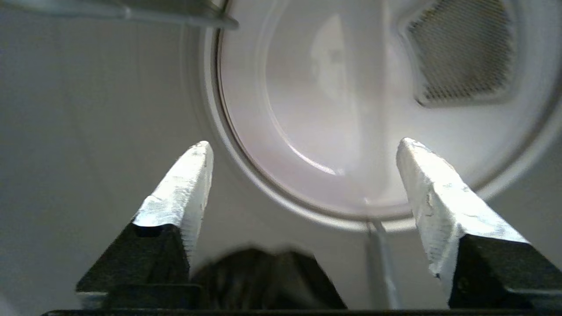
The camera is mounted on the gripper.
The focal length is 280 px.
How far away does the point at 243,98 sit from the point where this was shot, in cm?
60 centimeters
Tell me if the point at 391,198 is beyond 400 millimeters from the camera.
Yep
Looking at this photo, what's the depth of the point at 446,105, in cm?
56 centimeters
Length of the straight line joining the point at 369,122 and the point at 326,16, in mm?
228 millimeters
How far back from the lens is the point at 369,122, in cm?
61 centimeters
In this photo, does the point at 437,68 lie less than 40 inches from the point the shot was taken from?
Yep
